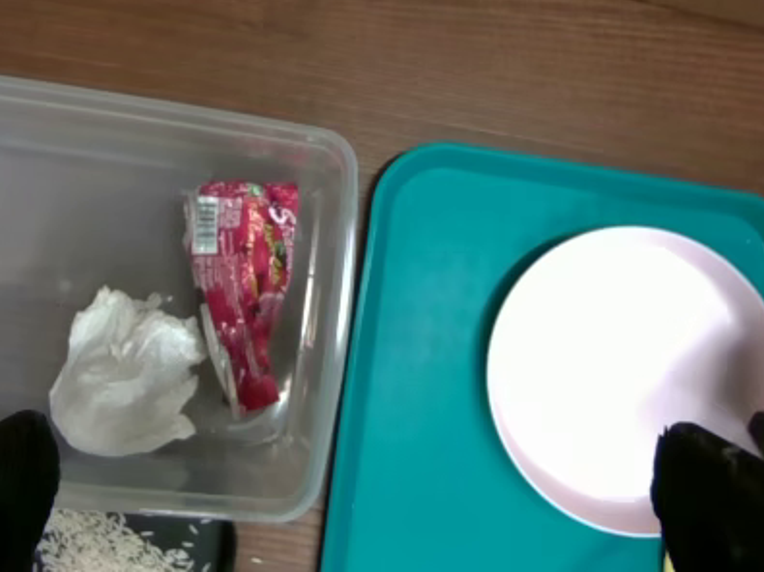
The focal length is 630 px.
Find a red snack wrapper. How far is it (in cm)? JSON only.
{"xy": [242, 213], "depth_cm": 37.2}
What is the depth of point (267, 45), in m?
0.420
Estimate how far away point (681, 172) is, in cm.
44.6
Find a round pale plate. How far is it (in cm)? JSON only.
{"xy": [637, 348], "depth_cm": 42.1}
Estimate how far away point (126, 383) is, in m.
0.334
